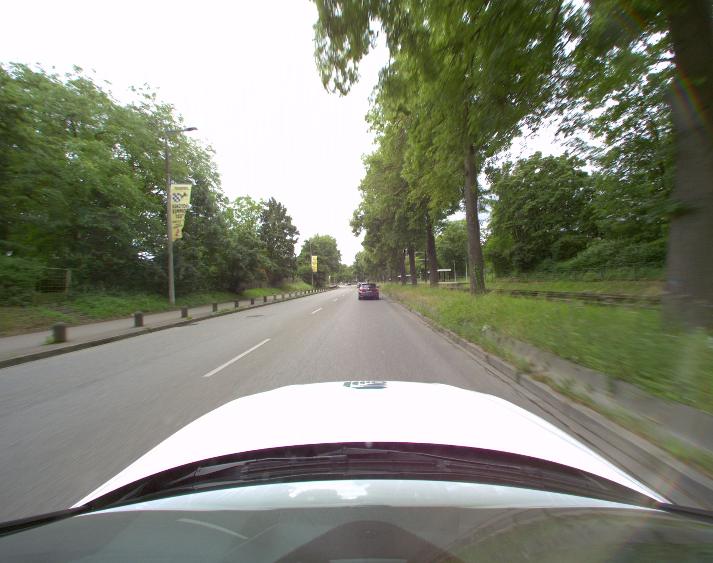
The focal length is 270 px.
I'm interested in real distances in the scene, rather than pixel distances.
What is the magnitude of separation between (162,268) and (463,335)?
19.1 metres

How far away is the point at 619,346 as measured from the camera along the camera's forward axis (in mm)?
3196

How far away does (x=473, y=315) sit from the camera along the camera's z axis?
690cm

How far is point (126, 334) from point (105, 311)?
5641 mm

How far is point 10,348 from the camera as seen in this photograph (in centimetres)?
681

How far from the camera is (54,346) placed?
6.91 metres

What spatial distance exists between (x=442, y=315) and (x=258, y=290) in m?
27.6

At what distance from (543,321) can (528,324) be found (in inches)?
16.6

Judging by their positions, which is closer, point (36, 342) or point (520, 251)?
point (36, 342)

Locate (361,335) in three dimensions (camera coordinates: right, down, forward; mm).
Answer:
(10, 1567, 7566)

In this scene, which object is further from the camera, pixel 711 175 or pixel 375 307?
pixel 375 307

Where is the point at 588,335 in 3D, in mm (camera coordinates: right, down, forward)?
(3125, 755, 3672)

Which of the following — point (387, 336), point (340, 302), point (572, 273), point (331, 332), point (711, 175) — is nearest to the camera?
point (711, 175)

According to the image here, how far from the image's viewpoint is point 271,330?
861 centimetres

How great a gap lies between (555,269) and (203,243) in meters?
31.4

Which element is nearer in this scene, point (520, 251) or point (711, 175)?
point (711, 175)

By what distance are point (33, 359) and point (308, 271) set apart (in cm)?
5393

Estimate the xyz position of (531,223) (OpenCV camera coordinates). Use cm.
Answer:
(1856, -603, 2908)

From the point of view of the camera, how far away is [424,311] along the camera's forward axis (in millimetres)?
10697

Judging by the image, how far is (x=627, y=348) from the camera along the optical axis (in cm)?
318

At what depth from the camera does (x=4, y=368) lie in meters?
5.63

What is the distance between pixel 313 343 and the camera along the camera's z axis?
6.69 meters

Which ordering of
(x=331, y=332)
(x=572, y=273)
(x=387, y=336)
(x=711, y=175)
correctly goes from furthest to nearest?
(x=572, y=273) > (x=331, y=332) > (x=387, y=336) > (x=711, y=175)
